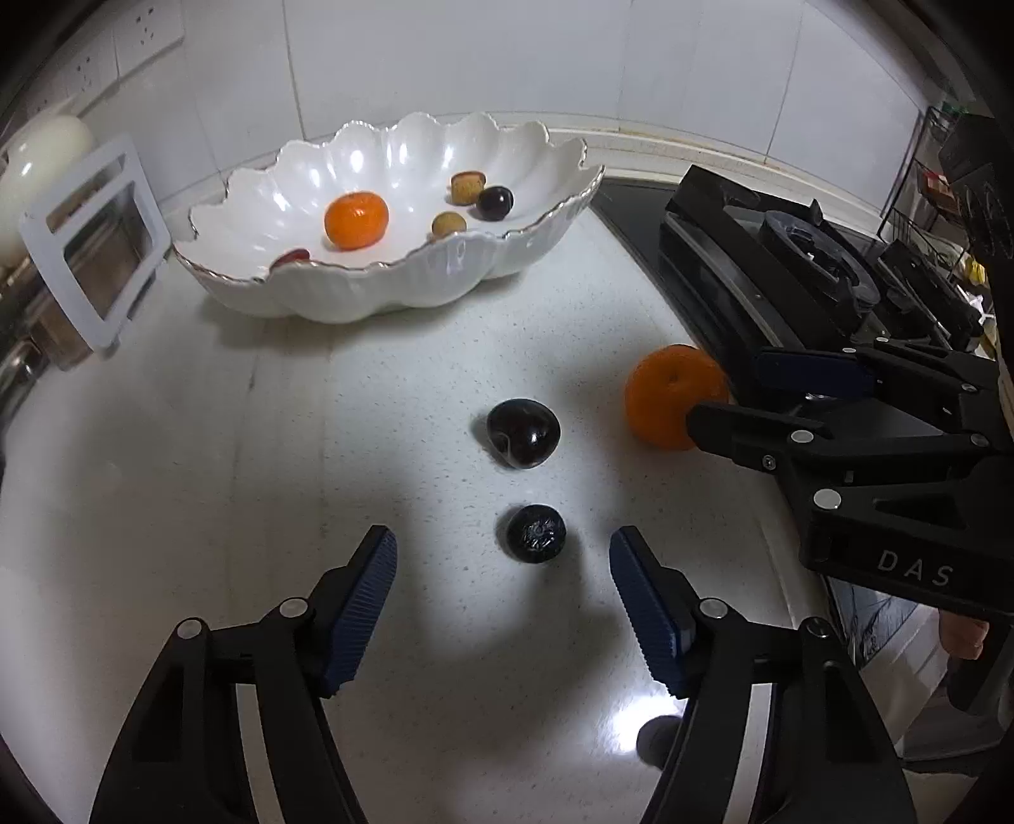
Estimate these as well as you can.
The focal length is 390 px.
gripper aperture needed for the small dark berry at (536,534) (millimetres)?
22 millimetres
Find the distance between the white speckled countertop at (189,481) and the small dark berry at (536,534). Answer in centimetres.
17.4 centimetres
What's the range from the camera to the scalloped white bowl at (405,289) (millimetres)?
158 millimetres
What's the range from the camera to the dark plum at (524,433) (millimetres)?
148 millimetres
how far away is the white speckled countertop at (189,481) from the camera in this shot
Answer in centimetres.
15.2 centimetres
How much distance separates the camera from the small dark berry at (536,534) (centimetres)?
13.5 centimetres
